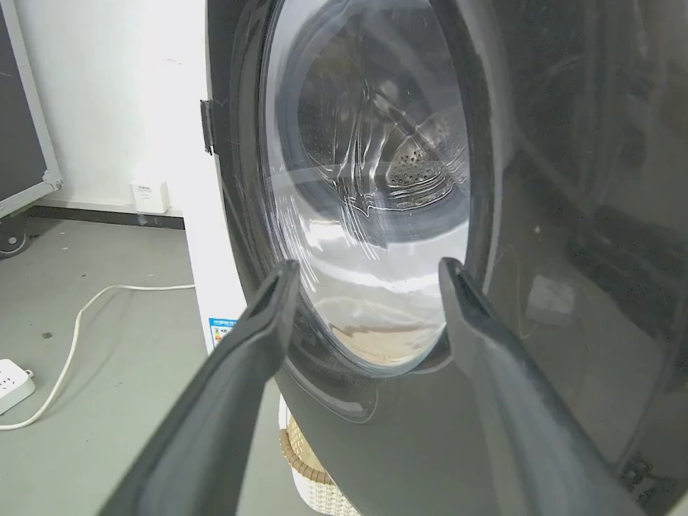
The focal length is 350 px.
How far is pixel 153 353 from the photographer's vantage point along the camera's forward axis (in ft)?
2.443

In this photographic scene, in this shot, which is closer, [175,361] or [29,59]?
[175,361]

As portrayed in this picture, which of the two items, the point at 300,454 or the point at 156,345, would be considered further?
the point at 156,345

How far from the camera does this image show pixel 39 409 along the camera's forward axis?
2.069 feet

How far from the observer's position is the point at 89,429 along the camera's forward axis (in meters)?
0.602

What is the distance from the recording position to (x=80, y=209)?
1182mm

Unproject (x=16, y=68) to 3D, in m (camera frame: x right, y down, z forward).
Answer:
(-0.803, -0.465, 0.870)

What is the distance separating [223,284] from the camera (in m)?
0.583

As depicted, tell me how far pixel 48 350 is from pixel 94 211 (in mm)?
593

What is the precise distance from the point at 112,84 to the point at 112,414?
834 mm

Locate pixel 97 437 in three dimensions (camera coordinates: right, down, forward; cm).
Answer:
(-39.7, 29.0, 59.2)

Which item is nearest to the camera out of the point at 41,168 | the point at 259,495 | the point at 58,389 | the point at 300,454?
the point at 300,454

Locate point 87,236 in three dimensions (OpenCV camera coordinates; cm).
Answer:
(-79.4, -6.8, 113.9)

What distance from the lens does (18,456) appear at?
0.560 m

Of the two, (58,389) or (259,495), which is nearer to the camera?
(259,495)

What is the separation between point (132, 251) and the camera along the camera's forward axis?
107.1 centimetres

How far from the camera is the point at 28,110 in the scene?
3.044ft

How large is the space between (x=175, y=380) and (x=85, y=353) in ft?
0.692

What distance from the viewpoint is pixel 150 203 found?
3.688 ft

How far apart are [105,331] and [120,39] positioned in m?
0.721

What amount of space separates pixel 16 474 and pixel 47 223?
0.928 metres

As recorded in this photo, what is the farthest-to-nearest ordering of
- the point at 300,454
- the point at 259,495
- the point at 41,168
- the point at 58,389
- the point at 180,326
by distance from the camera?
1. the point at 41,168
2. the point at 180,326
3. the point at 58,389
4. the point at 259,495
5. the point at 300,454

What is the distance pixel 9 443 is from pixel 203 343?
1.062 ft
